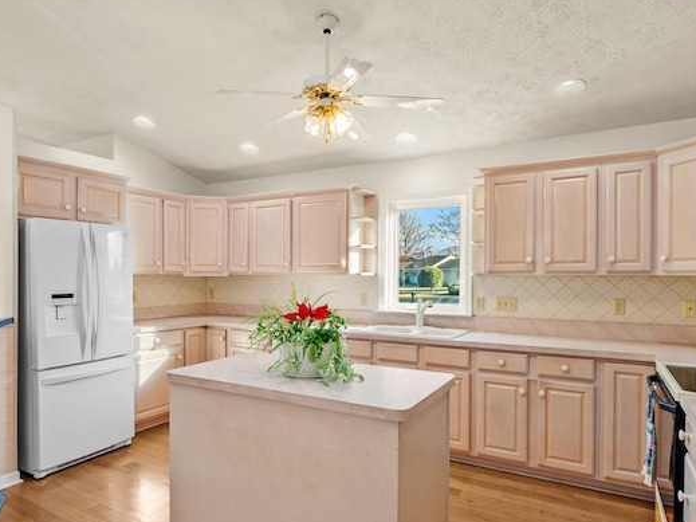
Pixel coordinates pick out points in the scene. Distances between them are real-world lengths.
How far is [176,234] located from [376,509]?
12.4ft

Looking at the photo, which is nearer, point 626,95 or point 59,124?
point 626,95

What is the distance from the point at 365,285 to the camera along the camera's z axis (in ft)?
15.0

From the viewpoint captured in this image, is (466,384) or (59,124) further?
(59,124)

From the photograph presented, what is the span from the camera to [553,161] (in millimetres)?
3390

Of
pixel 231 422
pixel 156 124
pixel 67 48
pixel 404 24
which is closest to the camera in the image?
pixel 231 422

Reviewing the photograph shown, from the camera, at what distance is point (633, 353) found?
293 centimetres

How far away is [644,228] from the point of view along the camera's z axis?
10.3ft

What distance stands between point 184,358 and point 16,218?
196 cm

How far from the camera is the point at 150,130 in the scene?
14.1ft

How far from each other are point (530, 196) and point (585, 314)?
99 centimetres

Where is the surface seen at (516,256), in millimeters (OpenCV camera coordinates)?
(1240, -27, 3537)

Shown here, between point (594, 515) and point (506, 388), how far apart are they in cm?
85

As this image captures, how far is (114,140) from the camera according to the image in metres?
4.40

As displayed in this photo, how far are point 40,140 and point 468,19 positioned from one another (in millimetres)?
4110

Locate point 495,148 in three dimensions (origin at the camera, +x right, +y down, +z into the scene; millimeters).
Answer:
(1211, -928, 3969)

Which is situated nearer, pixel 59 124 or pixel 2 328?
pixel 2 328

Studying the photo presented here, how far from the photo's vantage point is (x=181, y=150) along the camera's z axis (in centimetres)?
469

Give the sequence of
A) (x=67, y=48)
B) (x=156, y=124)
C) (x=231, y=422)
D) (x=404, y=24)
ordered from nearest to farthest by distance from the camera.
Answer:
(x=231, y=422) → (x=404, y=24) → (x=67, y=48) → (x=156, y=124)

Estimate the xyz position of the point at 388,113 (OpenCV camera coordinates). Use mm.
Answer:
(303, -1132, 3652)

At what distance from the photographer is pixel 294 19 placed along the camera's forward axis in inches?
105

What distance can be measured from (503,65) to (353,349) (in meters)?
2.28

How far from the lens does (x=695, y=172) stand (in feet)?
9.37
